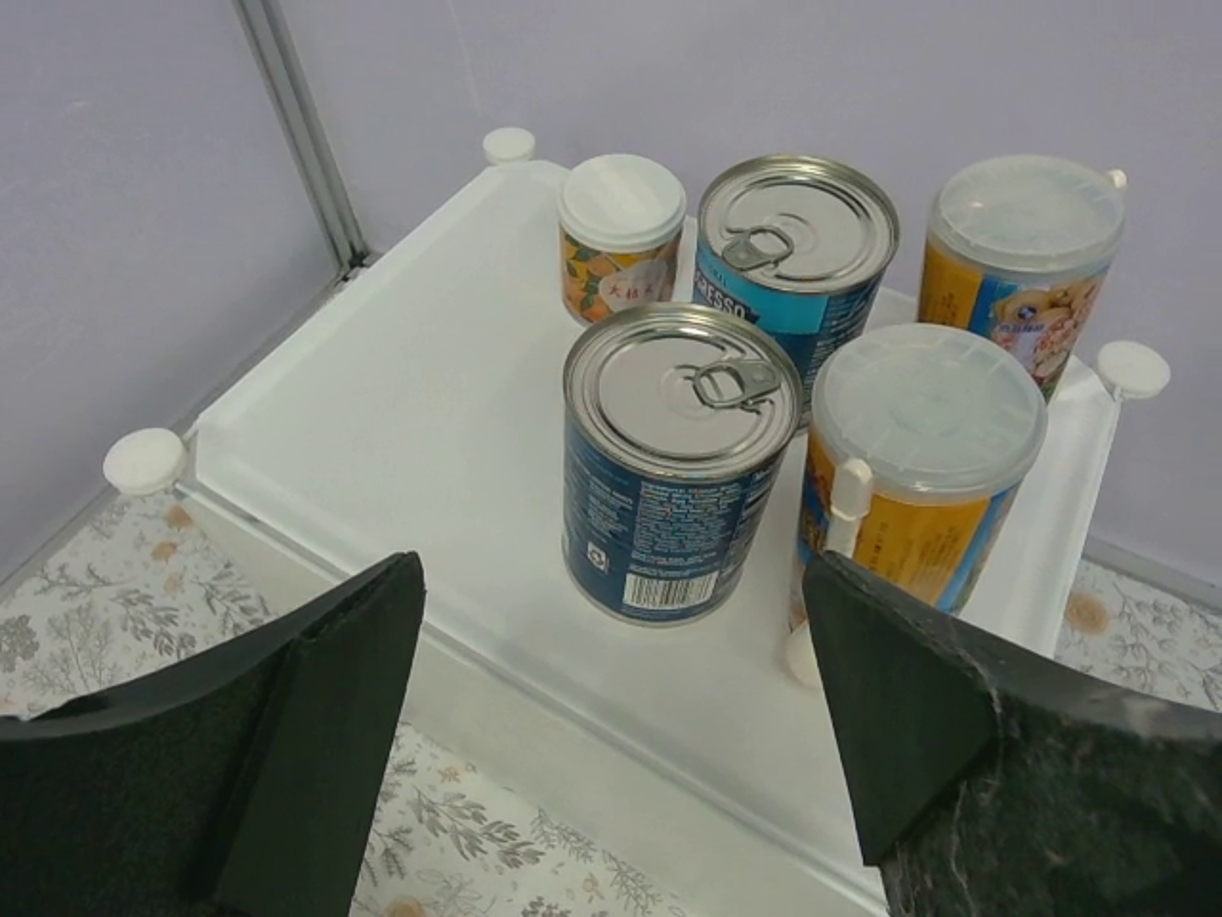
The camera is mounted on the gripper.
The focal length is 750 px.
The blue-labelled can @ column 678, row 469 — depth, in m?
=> Roughly 0.247 m.
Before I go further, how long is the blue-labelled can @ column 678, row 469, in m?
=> Roughly 0.134 m.
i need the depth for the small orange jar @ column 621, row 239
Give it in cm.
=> Roughly 36.8 cm.
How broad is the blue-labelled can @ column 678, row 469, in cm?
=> Roughly 7.8 cm.
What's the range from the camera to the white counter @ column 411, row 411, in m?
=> Roughly 0.387 m.
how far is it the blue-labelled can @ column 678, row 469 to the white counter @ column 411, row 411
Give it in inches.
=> Roughly 7.5 in.
